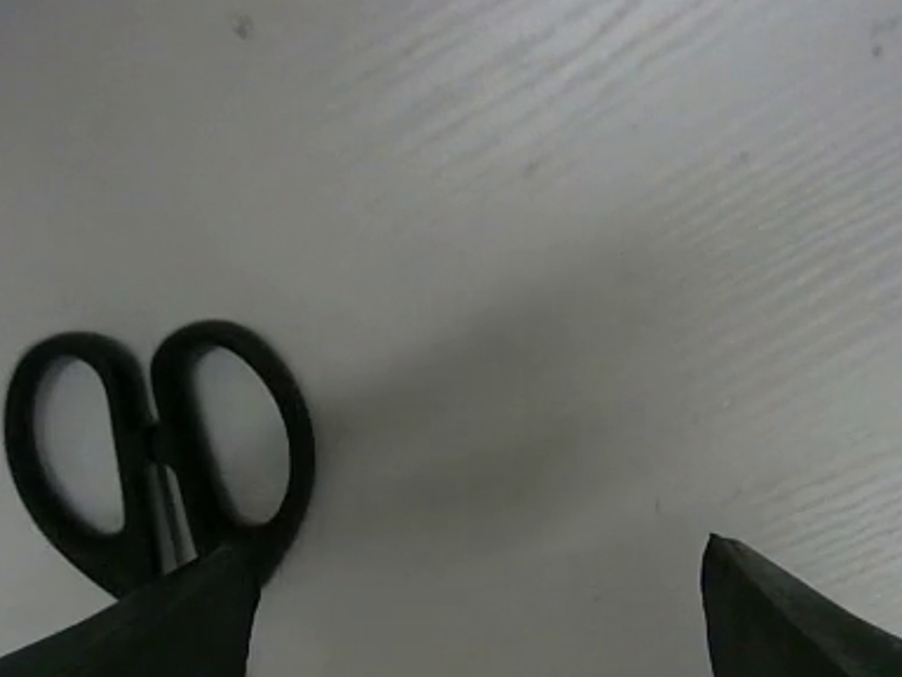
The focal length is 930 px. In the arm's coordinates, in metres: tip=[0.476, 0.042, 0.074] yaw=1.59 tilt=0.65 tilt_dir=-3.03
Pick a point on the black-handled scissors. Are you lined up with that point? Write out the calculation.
Black-handled scissors: pixel (120, 560)
Where the gripper would land if lowered vertically: (501, 485)
Error right in the picture ≈ -0.081 m
Error up in the picture ≈ -0.015 m
Picture right, in the arm's axes = (cos(yaw), sin(yaw)) = (cos(1.59), sin(1.59)) = (-0.019, 1.000)
Picture up, in the arm's axes = (-sin(yaw), cos(yaw)) = (-1.000, -0.019)
Move = error right × picture right + error up × picture up = -0.081 × (-0.019, 1.000) + (-0.015) × (-1.000, -0.019) = (0.017, -0.081) m
New position = tip + move = (0.476, 0.042) + (0.017, -0.081) = (0.493, -0.039) m
Distance to move = √(0.017² + (-0.081)²) = 0.083 m
Lined up (within 0.02 m)? 0.083 ≥ 0.02, so no
